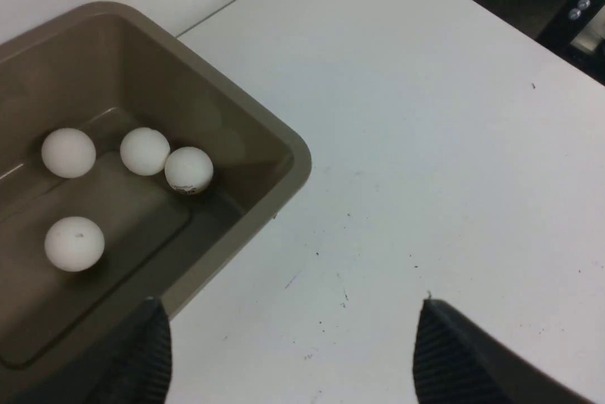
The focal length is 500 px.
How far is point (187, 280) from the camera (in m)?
0.319
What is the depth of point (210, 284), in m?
0.407
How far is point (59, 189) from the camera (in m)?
0.424
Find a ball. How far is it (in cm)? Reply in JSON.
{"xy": [68, 146], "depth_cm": 40.0}
